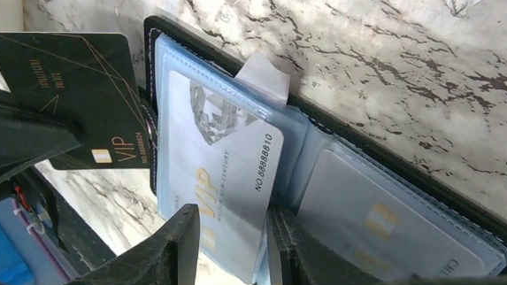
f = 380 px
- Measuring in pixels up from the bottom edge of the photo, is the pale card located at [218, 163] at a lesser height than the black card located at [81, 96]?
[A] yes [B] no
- [A]
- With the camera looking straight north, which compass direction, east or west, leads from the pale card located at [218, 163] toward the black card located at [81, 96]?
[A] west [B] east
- [A]
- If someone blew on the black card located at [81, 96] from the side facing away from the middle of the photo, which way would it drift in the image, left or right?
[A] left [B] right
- [B]
